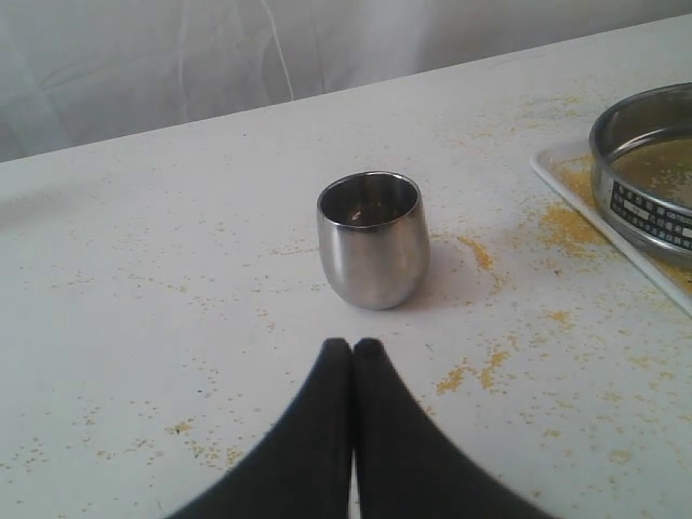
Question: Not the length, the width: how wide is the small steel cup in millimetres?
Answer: 68

